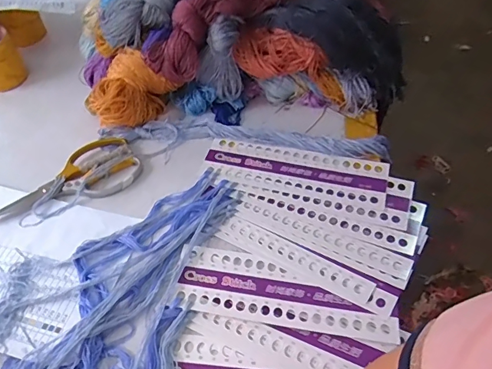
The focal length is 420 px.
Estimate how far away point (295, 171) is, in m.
0.56
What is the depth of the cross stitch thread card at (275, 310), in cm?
45.5
